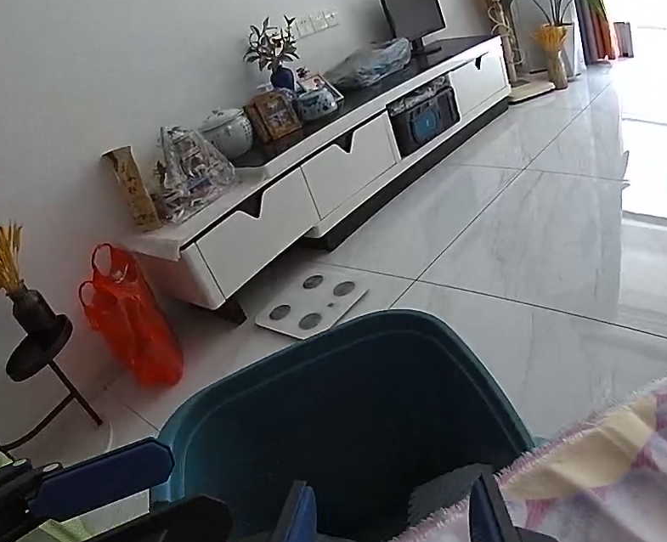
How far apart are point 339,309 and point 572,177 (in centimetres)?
104.0

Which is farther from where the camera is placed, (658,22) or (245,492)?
(658,22)

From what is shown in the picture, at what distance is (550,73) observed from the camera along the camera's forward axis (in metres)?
2.780

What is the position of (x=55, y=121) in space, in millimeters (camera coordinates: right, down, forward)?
(-858, -493, 1413)

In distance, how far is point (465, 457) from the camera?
30.4 cm

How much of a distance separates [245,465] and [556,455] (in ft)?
0.771

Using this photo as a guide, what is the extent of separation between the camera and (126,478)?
0.182 meters

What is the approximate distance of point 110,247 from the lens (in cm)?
152.0

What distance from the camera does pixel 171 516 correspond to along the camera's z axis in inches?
5.21

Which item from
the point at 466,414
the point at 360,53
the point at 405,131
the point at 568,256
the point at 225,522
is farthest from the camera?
the point at 360,53

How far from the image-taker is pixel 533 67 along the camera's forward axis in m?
2.854

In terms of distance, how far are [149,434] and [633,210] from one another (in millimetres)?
1668

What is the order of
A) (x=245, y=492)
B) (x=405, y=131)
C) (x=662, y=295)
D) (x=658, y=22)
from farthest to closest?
(x=658, y=22)
(x=405, y=131)
(x=662, y=295)
(x=245, y=492)

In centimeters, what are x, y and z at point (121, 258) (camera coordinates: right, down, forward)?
(-65.0, -5.8, 151.4)

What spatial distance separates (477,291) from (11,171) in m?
1.417

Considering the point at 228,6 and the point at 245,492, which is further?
the point at 228,6

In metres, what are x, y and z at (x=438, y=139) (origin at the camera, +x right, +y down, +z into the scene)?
(0.435, -0.573, 2.165)

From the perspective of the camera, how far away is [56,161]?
56.44 inches

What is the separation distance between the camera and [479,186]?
6.423 feet

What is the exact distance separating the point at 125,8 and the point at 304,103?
0.742 meters

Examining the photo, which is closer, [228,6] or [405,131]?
[228,6]

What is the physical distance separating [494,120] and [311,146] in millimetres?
1249

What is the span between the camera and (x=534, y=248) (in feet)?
4.966
